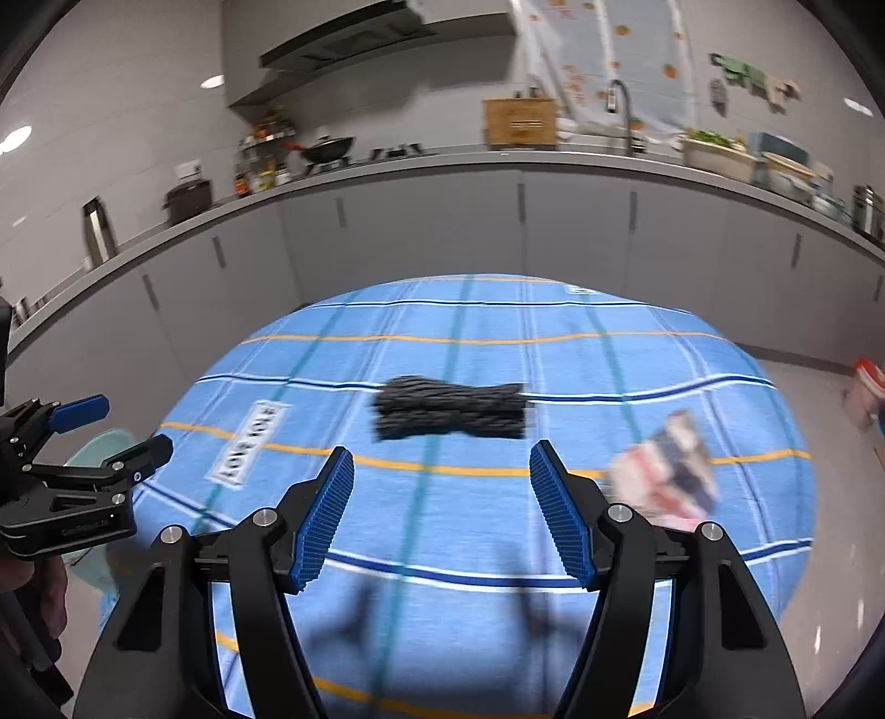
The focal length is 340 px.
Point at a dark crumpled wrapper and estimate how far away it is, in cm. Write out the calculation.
Location: (449, 411)
Opposite edges: (371, 408), (526, 406)
Size in pixels = √((526 − 371)² + (408 − 406)²) = 155 px
Physical size ≈ 11.3 cm
Depth = focal length × physical size / size in pixels = 340 × 11.3 / 155 = 24.8 cm
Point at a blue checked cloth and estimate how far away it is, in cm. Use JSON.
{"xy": [498, 553], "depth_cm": 17.1}
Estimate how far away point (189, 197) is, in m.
1.197
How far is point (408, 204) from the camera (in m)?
1.344
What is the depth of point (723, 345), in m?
0.264
